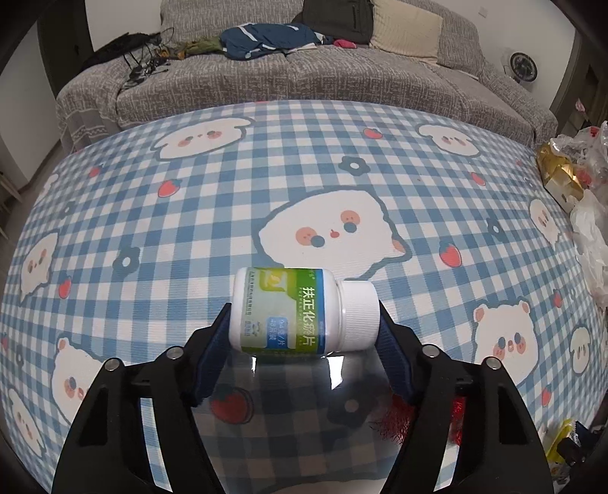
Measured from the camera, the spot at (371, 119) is 10 in away.
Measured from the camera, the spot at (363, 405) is 4 in away.
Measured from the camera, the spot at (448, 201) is 8 in away.
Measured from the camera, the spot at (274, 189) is 7 in away.
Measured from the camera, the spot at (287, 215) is 7 in away.
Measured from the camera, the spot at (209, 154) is 8 in away.
